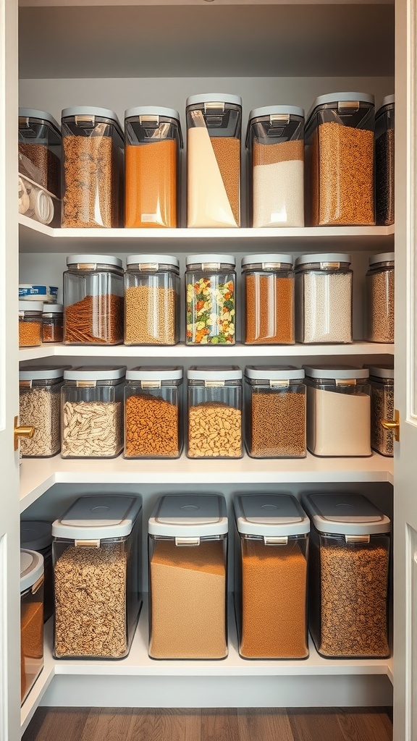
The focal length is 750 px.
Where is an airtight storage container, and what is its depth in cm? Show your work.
Location: (187, 577)
Edges: (186, 657), (189, 494)
Apparent span = sqrt((189 - 186)^2 + (657 - 494)^2) = 163 px
Actual span ≈ 33.0 cm
Depth = focal length * actual span / apparent span = 750 * 33.0 / 163 = 151.8 cm
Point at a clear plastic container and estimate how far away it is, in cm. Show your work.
Location: (271, 576)
Edges: (269, 494), (274, 657)
Apparent span = sqrt((274 - 269)^2 + (657 - 494)^2) = 163 px
Actual span ≈ 32.9 cm
Depth = focal length * actual span / apparent span = 750 * 32.9 / 163 = 151.4 cm
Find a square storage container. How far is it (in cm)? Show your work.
Location: (348, 577)
Edges: (344, 493), (352, 656)
Apparent span = sqrt((352 - 344)^2 + (656 - 493)^2) = 163 px
Actual span ≈ 33.1 cm
Depth = focal length * actual span / apparent span = 750 * 33.1 / 163 = 152.3 cm
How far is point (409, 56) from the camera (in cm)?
121.7
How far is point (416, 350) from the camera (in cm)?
120.9
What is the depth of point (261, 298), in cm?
154.6
